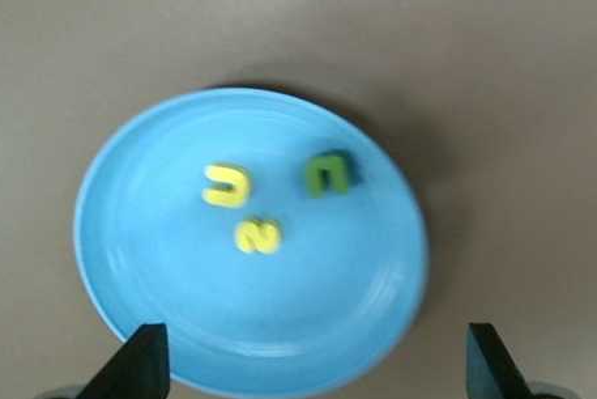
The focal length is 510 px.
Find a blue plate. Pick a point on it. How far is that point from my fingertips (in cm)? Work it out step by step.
Where the fingertips would meet: at (319, 333), depth ≈ 16.4 cm
Blue plate: at (139, 274), depth ≈ 30.2 cm
Forward = object depth - fingertip depth = 30.2 - 16.4 = 13.8 cm
Right of the fingertips ≈ -11.7 cm
Down from the fingertips ≈ 1.7 cm
Straight-line distance = sqrt(forward^2 + right^2 + down^2) = sqrt(13.8^2 + (-11.7)^2 + 1.7^2) = 18.2 cm
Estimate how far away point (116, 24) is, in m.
0.270
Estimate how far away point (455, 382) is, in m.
0.336
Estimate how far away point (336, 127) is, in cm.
26.7
